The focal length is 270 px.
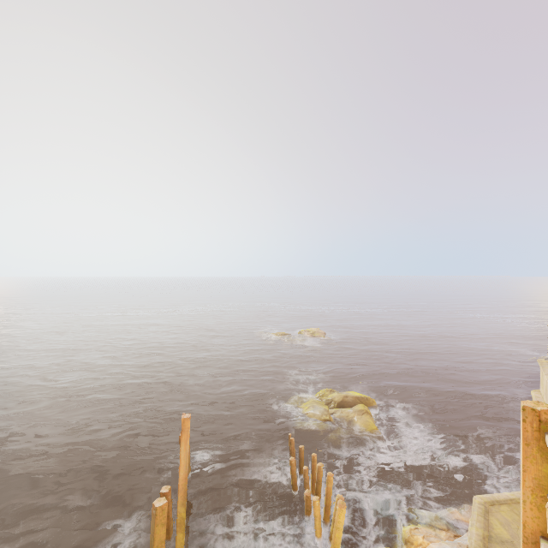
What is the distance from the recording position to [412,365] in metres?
33.9

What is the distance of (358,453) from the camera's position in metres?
17.0

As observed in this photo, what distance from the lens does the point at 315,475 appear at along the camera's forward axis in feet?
42.1

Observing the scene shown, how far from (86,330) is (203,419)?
4578 cm

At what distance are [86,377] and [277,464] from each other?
24.9 m

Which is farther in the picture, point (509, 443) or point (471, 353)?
point (471, 353)

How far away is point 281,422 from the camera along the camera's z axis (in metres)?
20.8

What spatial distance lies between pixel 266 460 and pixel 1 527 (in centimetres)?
1248

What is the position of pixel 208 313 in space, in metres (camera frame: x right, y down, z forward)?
(-18.56, 11.28, 77.62)

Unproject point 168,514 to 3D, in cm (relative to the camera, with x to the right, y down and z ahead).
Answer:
(-405, 919, 1048)

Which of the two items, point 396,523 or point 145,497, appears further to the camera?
point 145,497

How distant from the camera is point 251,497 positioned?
45.3 feet

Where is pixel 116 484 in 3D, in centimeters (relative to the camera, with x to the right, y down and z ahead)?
(-843, 1128, 1470)

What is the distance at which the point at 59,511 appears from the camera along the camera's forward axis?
1301cm

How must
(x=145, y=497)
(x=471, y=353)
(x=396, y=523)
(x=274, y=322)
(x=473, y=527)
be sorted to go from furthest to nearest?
(x=274, y=322)
(x=471, y=353)
(x=145, y=497)
(x=396, y=523)
(x=473, y=527)

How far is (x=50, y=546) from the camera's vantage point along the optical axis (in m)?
11.3

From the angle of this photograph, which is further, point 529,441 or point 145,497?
point 145,497

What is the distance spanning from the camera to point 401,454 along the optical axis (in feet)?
56.2

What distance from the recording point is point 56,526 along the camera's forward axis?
1225cm

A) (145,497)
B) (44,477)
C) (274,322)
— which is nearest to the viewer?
(145,497)

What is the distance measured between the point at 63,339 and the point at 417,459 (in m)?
54.3

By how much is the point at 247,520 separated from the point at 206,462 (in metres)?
4.73

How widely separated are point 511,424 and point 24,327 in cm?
7965
